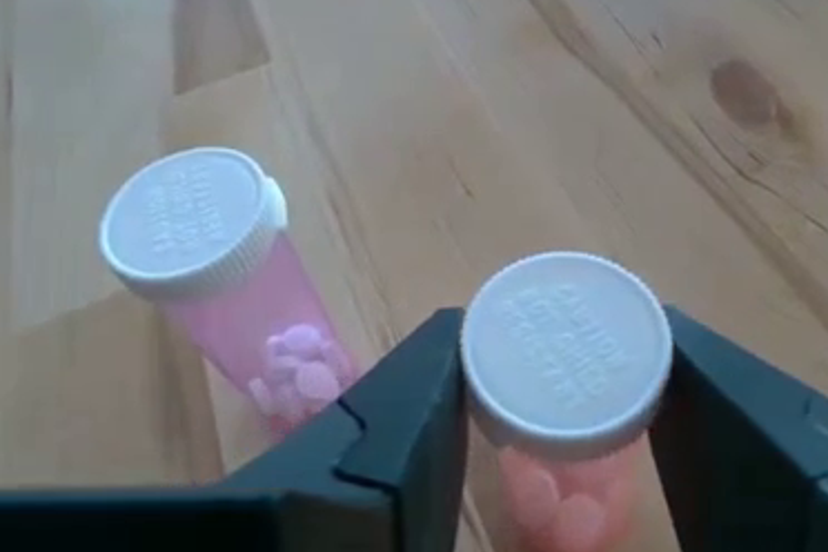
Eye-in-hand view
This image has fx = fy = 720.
Q: Imagine a barrier running down the left edge of the frame. Which would be nearer to it sideways, the light pink bottle @ (196, 248) or the white cap @ (566, 341)?
A: the light pink bottle
Q: Should someone behind the camera, looking the same way, grab the white cap @ (566, 341) with their right or left hand if they want to reach across their body?
A: left
